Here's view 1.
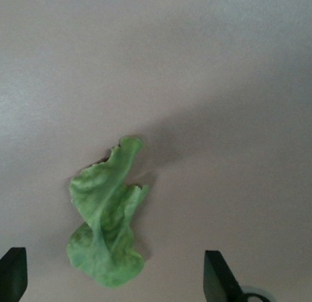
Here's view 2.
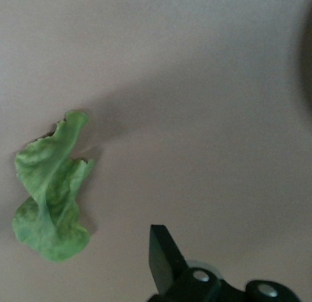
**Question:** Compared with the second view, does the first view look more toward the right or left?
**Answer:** left

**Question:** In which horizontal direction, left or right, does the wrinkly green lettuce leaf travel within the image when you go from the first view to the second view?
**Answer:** left

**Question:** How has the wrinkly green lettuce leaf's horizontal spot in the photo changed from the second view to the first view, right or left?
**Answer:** right

